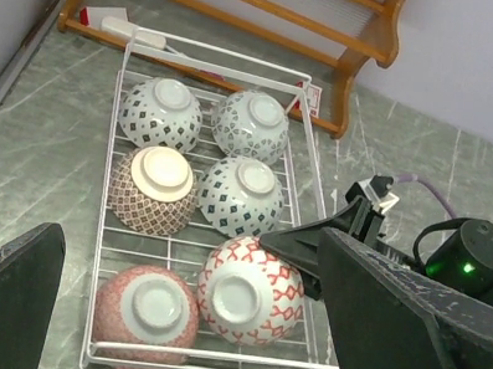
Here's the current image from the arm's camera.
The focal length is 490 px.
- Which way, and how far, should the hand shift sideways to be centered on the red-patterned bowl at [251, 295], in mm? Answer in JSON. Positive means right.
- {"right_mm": 53}
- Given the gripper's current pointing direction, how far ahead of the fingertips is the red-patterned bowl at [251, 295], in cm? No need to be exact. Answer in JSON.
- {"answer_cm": 14}
